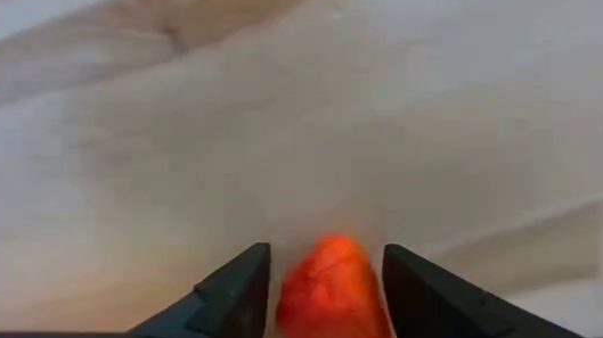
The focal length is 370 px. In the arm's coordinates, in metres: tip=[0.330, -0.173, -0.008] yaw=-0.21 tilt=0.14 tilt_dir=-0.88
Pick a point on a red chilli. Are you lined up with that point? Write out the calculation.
Red chilli: at (329, 320)
Where the gripper would land: (333, 262)
Error right in the image: about -0.004 m
Error up in the image: about -0.007 m
Image right, in the arm's axes = (cos(yaw), sin(yaw)) = (cos(-0.21), sin(-0.21)) = (0.978, -0.208)
Image up, in the arm's axes = (-sin(yaw), cos(yaw)) = (0.208, 0.978)
Move = error right * image right + error up * image up = -0.004 * (0.978, -0.208) + (-0.007) * (0.208, 0.978) = (-0.005, -0.006) m
New position = tip + move = (0.330, -0.173) + (-0.005, -0.006) = (0.325, -0.179) m
Length of the move = sqrt((-0.005)^2 + (-0.006)^2) = 0.008 m
Lined up (within 0.02 m)? 0.008 < 0.02, so yes
